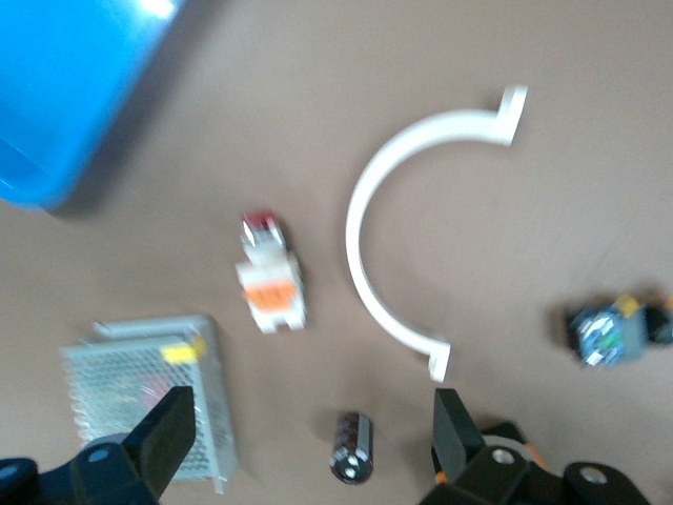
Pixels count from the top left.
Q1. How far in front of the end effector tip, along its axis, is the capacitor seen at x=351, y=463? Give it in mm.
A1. 101 millimeters

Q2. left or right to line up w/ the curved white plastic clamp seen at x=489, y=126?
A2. Right

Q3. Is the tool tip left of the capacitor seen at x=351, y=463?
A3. Yes

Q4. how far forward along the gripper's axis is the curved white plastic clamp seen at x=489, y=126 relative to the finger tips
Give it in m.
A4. 0.103 meters

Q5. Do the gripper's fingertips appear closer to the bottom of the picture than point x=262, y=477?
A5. No

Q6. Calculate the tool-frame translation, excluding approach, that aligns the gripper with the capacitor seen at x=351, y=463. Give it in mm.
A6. Right: 18 millimeters, down: 86 millimeters

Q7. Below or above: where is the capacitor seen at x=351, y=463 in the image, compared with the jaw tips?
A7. Below

